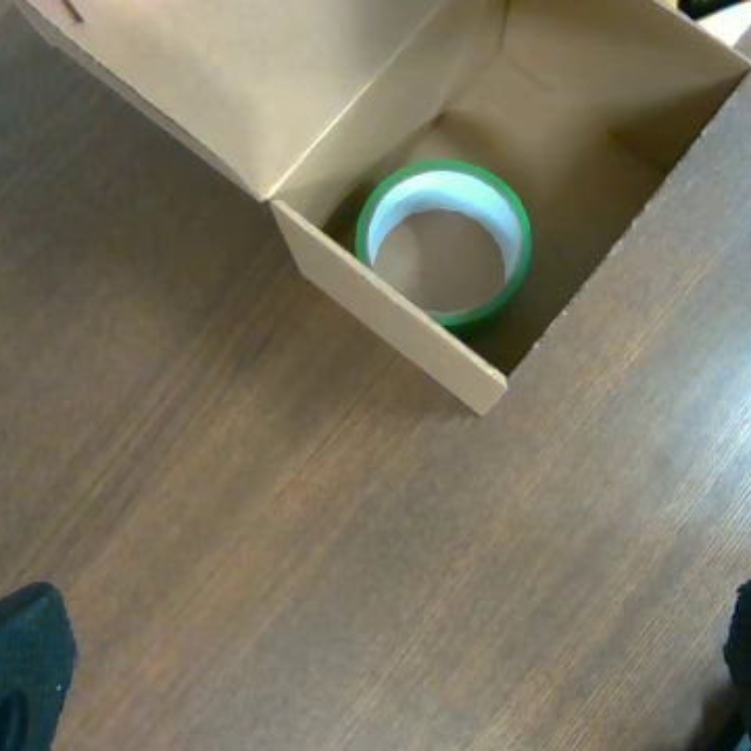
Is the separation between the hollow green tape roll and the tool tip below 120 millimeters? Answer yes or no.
No
